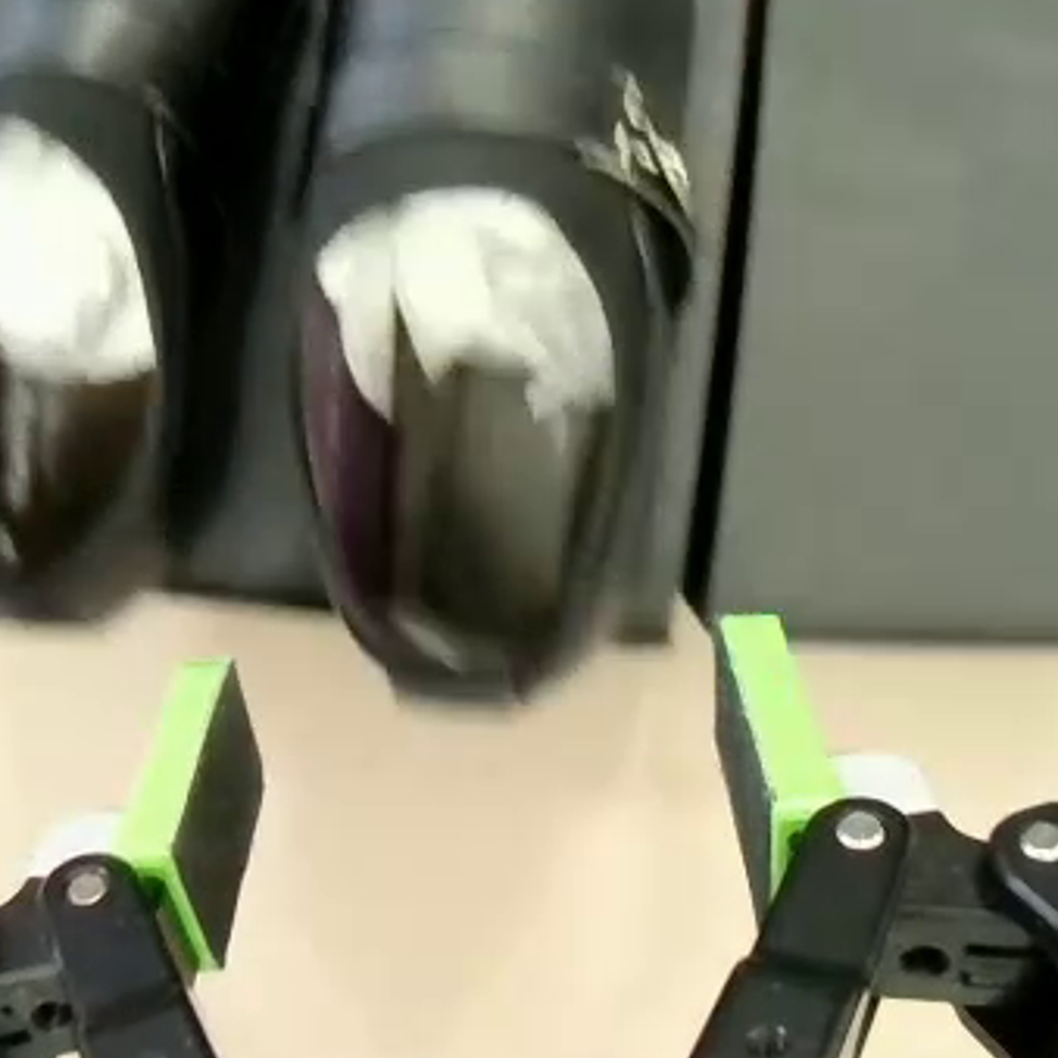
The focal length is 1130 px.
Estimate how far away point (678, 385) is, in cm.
30.1
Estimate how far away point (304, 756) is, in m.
0.368
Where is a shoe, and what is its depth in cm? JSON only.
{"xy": [500, 191], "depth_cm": 19.9}
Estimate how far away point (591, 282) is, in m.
0.207
